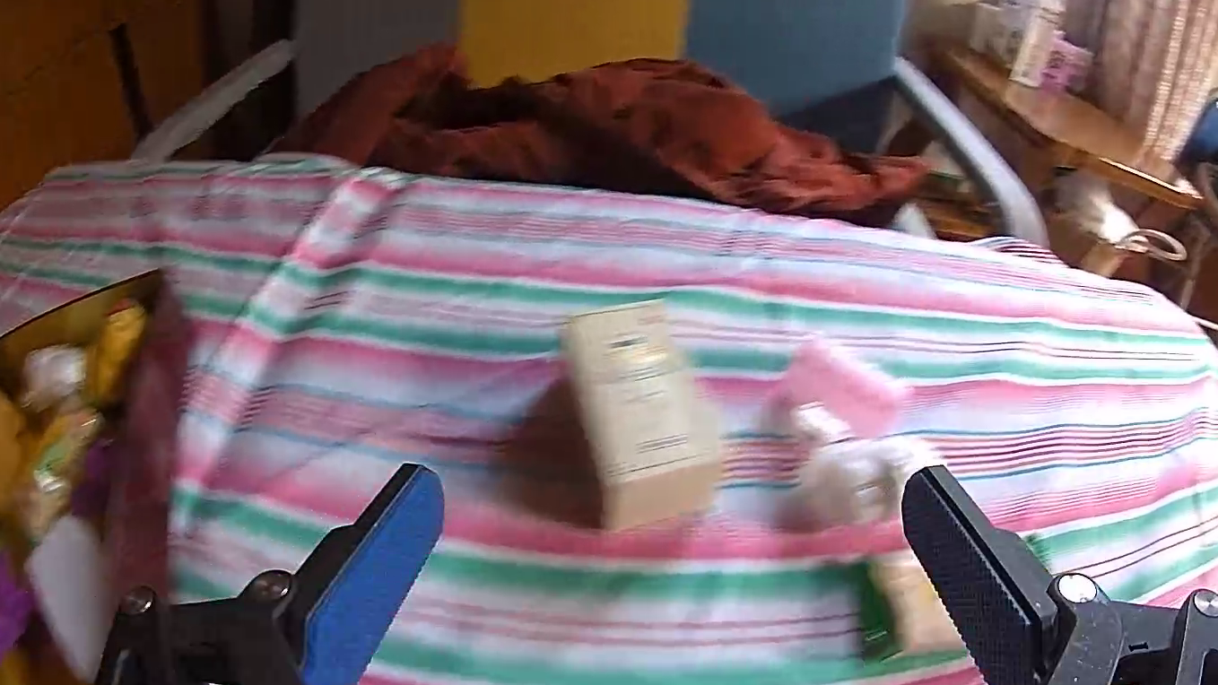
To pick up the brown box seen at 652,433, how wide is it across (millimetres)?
52 mm.
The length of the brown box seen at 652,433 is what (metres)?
0.103 m.
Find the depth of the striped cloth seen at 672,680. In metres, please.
0.189 m.
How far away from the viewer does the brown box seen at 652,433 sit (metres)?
0.224 m.
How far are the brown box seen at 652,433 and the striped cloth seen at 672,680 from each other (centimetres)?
10.7 cm.
